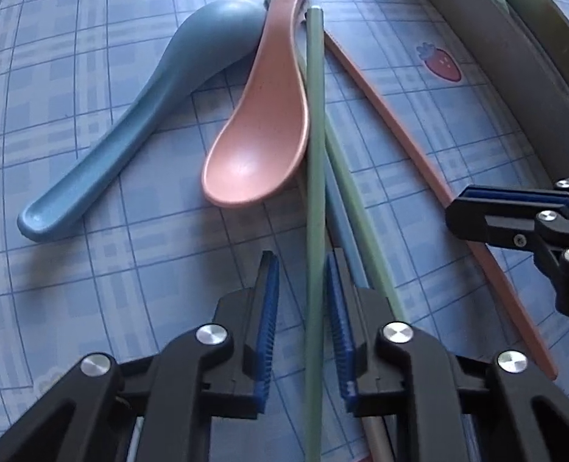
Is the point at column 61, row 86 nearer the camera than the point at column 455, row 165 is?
Yes
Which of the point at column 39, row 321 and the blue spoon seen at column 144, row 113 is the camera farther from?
The blue spoon seen at column 144, row 113
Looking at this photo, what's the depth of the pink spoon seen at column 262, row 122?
Approx. 14 cm
